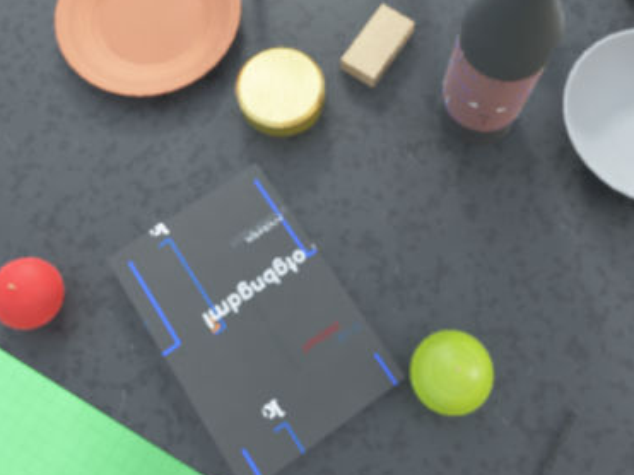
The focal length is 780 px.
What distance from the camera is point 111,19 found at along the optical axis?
79.0 cm

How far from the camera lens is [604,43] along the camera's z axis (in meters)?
0.73

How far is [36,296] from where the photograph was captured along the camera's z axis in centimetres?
67.8

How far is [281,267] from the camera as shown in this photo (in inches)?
27.90

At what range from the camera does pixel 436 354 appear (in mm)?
650

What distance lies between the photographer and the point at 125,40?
0.78m

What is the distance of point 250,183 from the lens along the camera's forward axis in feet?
2.39

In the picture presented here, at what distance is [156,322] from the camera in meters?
0.70
